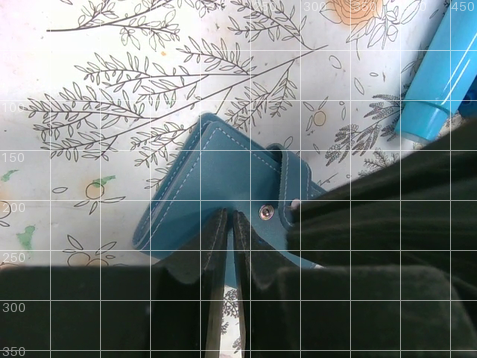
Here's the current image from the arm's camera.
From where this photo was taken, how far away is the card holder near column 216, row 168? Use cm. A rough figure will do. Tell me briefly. About 14 cm.
